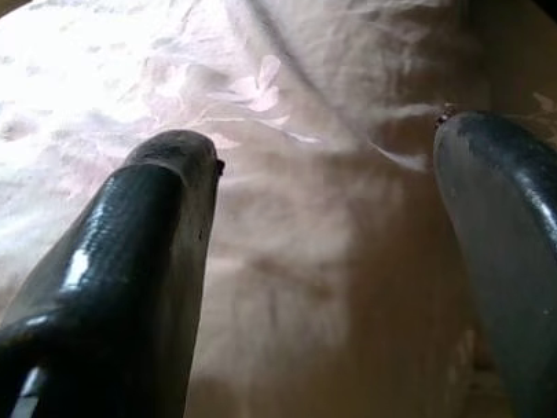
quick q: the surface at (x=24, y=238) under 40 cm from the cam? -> yep
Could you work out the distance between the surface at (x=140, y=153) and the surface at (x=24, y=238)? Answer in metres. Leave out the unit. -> 0.189
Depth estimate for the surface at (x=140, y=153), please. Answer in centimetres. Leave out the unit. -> 8.5
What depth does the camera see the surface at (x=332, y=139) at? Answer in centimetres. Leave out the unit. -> 24.0
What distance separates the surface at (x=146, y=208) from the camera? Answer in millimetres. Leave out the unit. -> 69
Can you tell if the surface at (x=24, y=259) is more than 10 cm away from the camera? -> yep
